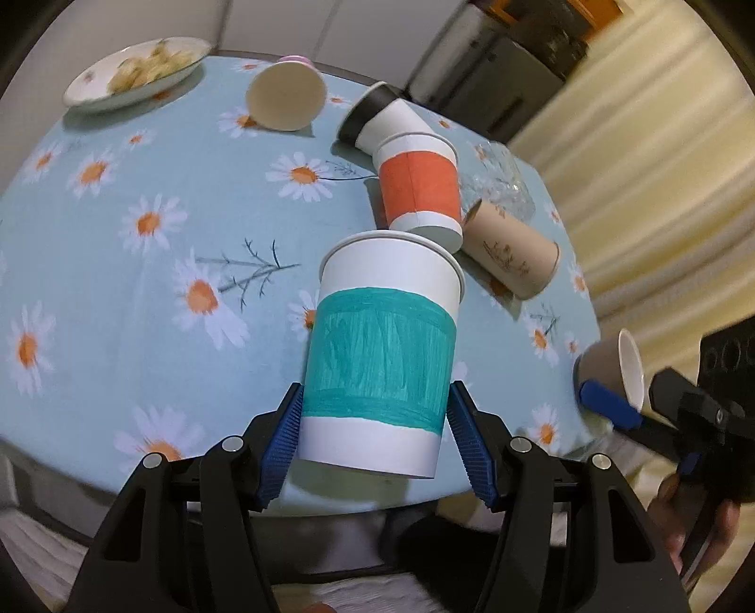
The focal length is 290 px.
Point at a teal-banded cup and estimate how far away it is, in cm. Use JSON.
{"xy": [391, 290], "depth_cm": 10.6}
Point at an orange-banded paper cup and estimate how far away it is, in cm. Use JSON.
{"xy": [415, 164], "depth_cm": 19.7}
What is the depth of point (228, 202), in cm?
18.5
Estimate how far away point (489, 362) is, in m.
0.233
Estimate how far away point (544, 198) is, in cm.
44.0
